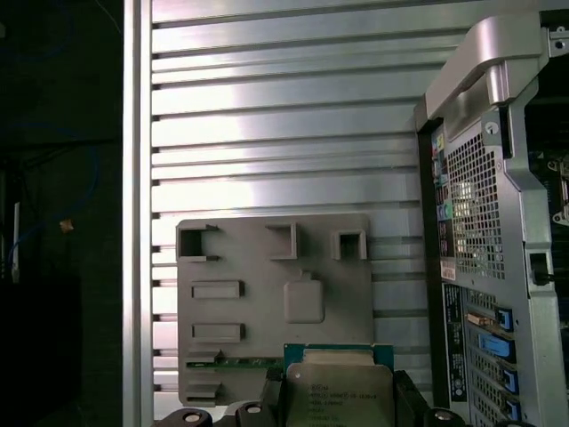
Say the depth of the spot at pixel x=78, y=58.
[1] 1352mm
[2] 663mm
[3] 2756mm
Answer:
[1] 1352mm
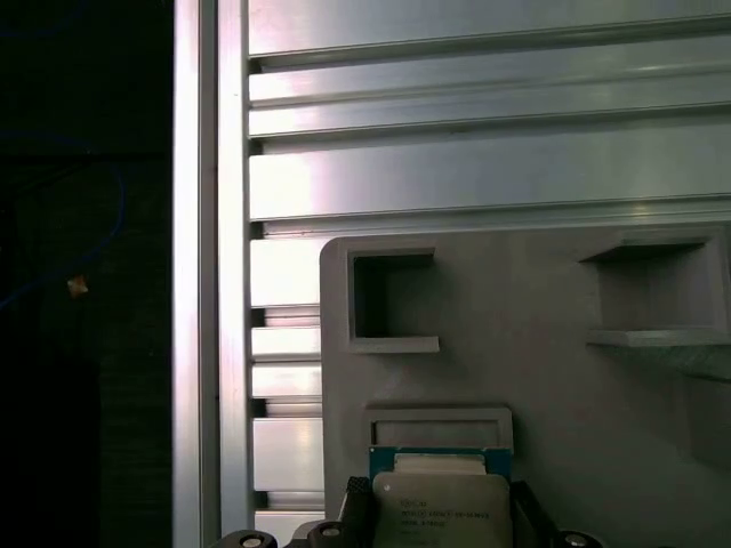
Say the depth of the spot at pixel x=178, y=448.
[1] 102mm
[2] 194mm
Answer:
[2] 194mm
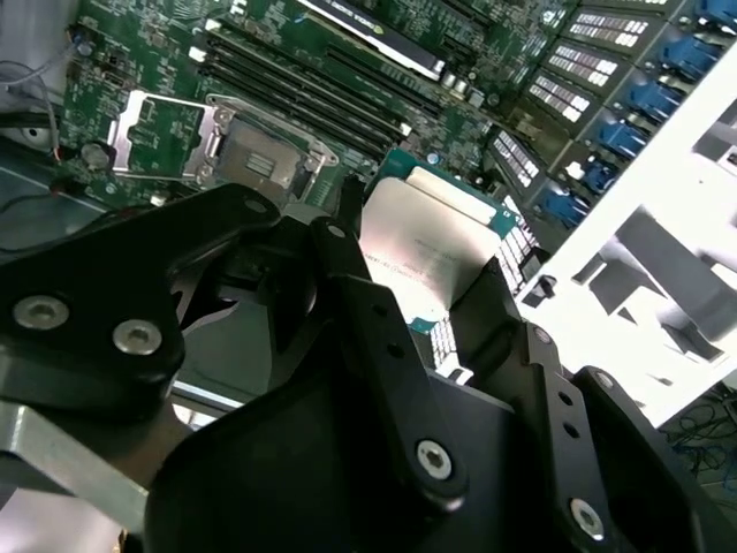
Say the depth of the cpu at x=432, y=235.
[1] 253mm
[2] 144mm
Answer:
[2] 144mm
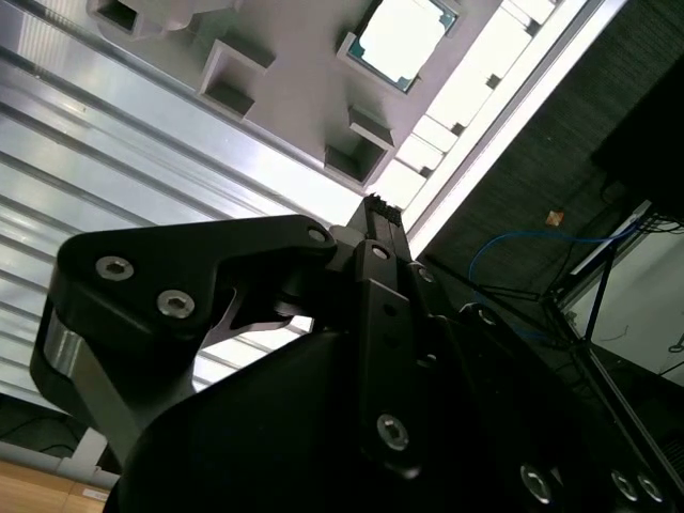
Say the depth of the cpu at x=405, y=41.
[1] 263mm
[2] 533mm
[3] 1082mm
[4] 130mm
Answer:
[1] 263mm
